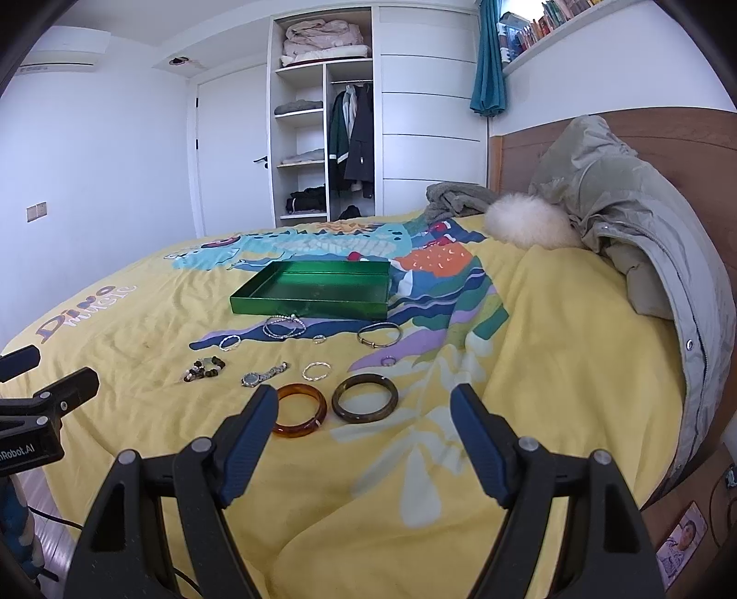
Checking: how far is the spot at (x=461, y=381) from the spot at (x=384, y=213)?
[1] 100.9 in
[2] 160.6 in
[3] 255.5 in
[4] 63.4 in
4
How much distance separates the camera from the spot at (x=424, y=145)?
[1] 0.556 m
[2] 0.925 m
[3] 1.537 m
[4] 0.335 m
3
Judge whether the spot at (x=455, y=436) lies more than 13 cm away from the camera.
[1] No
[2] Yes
2
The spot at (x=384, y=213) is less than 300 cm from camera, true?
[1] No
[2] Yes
2
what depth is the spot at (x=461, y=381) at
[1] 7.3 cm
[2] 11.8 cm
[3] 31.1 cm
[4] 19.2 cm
3
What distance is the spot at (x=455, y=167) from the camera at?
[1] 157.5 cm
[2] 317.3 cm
1
